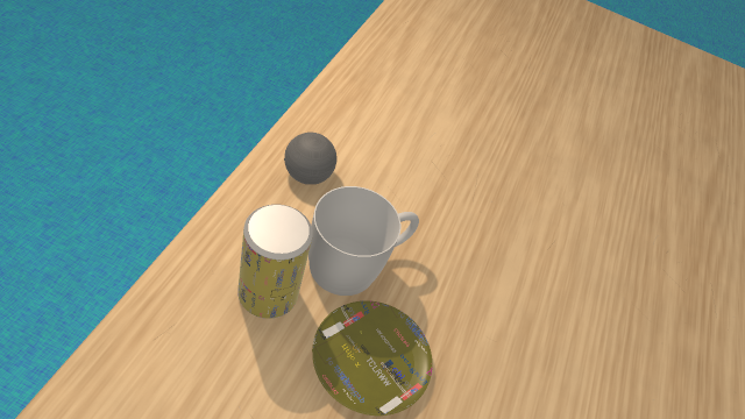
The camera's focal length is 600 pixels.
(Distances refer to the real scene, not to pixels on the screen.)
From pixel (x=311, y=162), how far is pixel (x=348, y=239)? About 104 mm
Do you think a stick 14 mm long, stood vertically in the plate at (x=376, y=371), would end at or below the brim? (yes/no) No
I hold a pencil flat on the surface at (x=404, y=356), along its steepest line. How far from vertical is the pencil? About 90 degrees
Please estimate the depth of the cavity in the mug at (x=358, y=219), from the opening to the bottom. About 87 mm
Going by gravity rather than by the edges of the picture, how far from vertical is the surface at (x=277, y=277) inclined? About 0 degrees
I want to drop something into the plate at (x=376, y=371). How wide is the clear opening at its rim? About 128 mm
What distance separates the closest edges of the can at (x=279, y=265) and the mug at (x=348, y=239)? About 15 mm
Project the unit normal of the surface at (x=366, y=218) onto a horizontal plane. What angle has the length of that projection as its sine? About 86 degrees
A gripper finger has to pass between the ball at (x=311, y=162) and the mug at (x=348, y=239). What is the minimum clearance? About 66 mm
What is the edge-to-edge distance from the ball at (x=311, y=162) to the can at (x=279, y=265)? About 120 mm
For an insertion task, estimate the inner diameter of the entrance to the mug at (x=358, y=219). About 92 mm
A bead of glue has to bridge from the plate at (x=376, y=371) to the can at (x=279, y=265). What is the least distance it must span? About 36 mm
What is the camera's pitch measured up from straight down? About 41 degrees
